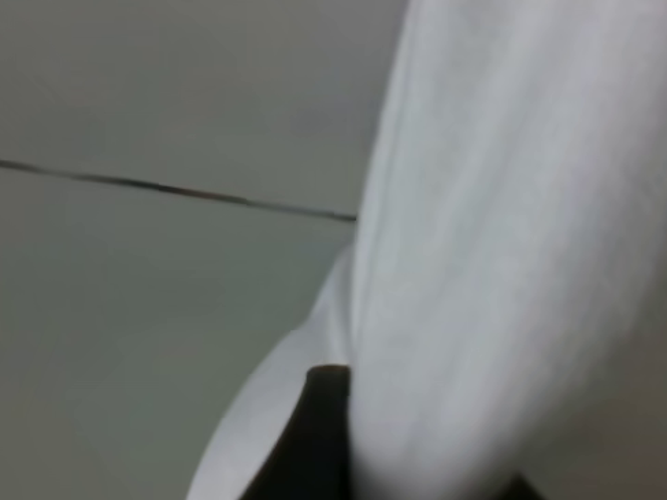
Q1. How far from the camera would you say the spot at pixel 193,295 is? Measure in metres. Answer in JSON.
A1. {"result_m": 0.743}

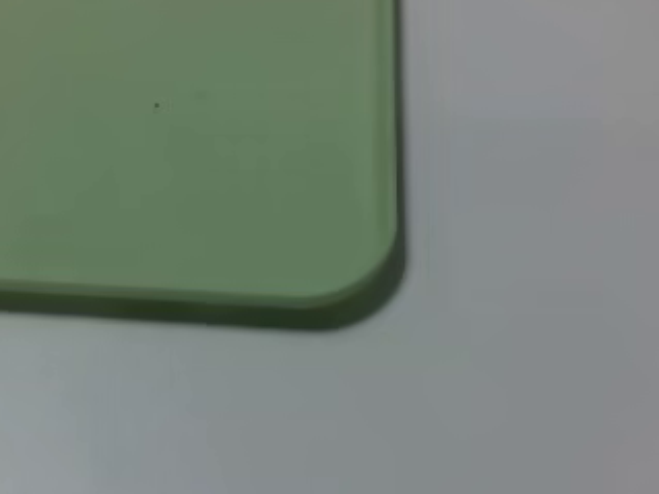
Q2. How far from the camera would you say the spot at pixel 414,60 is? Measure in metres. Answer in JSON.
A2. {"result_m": 0.453}

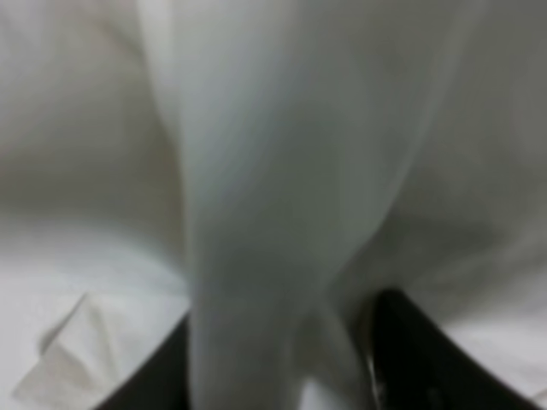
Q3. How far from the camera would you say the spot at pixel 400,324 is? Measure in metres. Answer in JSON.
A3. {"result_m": 0.105}

